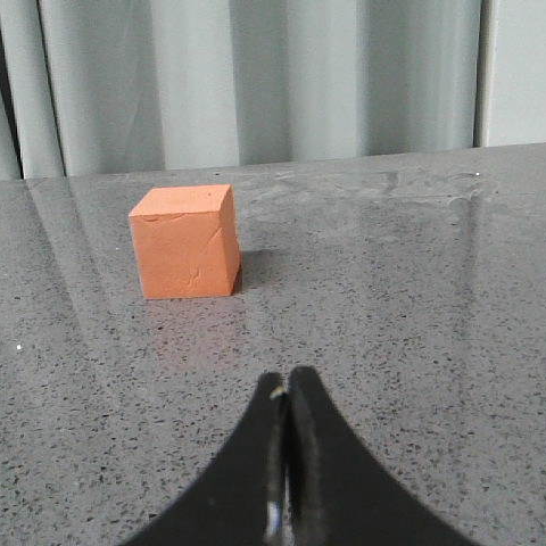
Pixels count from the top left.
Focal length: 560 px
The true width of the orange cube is 0.071 m.
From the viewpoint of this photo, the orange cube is 0.363 m away.
